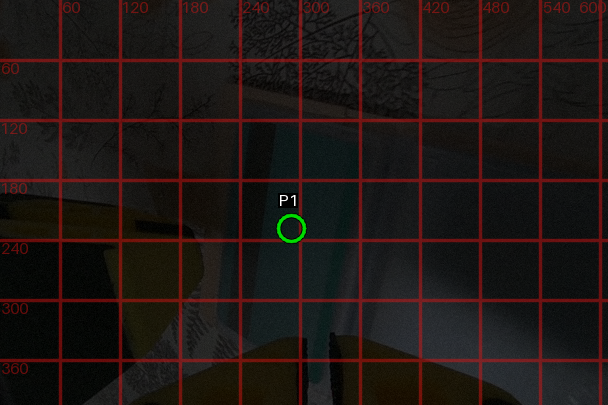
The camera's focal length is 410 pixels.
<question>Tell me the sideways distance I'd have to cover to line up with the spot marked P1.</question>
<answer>0.009 m to the left</answer>
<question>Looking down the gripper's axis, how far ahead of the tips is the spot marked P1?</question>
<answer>0.059 m</answer>
